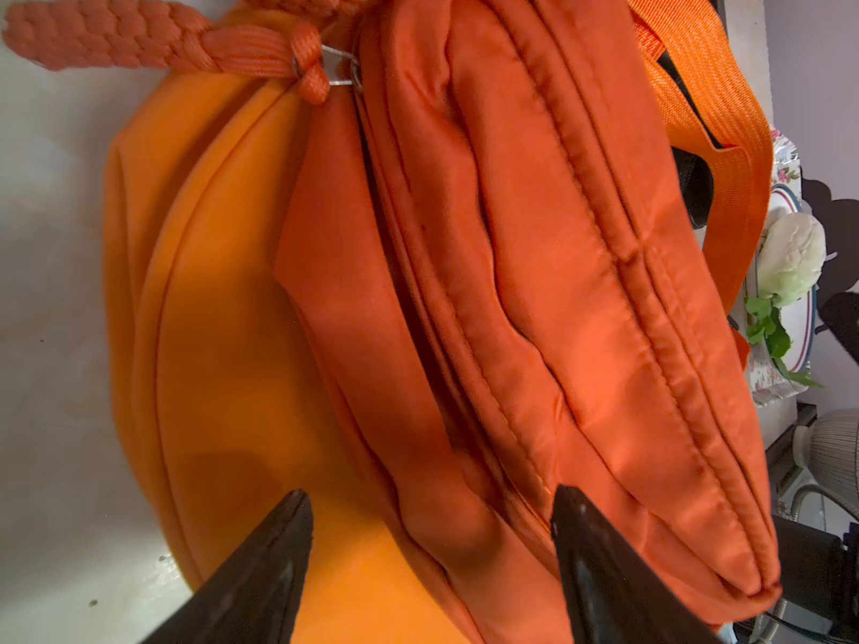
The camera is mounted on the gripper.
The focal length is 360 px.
> What lateral offset do the fingertips have to make up to be aligned with the orange bag at [490, 269] in mm?
right by 17 millimetres
> How far would my fingertips travel in a straight line to get to the pinched strap at [158, 34] in mm?
about 133 millimetres
> What up/down adjustment of the end effector, in its own frame, centers it on the orange bag at [490, 269] in mm?
up by 53 millimetres
